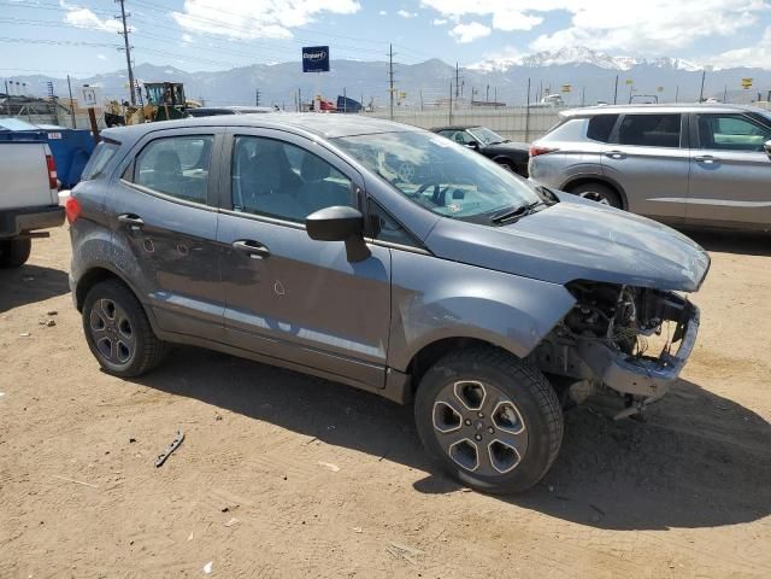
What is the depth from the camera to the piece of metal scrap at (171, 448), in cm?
358.2
